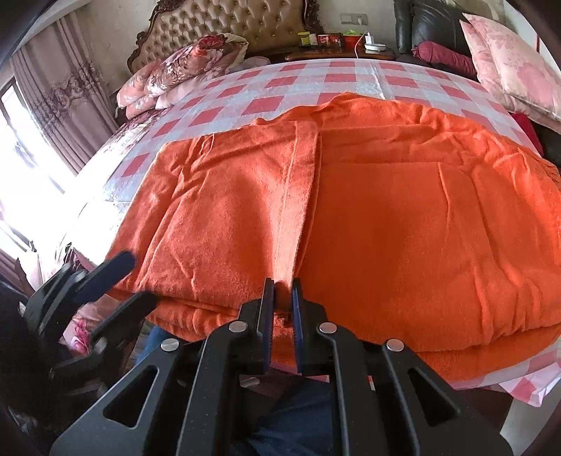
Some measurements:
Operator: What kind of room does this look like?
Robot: It looks like a bedroom, with a bed, pillows and a curtained window.
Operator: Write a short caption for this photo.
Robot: Gripper holding folded orange cloth on a bed
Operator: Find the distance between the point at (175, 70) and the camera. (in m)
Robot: Around 0.907 m
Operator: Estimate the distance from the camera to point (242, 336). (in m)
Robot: Around 0.069 m
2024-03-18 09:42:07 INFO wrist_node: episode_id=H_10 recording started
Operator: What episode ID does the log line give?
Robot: H_10
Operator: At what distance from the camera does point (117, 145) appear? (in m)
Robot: Around 1.158 m
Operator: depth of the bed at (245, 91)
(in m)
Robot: Around 0.359 m
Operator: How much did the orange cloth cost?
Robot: I can't tell its price from the photo.
